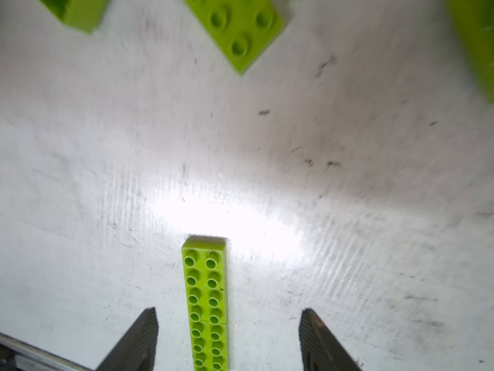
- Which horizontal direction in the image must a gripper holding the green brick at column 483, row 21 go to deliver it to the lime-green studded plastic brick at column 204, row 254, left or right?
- Left.
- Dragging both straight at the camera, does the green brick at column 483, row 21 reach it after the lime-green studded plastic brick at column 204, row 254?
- No.
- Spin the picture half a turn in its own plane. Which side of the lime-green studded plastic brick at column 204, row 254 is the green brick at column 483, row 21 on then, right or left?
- Left.
